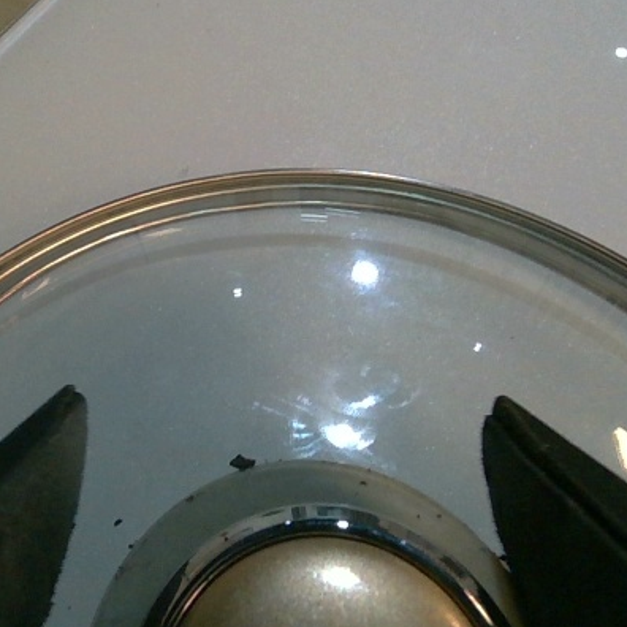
Give a pixel on the lid knob, and its distance along the optical axis in centimeters.
<330, 602>, 6.9cm
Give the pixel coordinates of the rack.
I can't tell, because I don't see any rack.
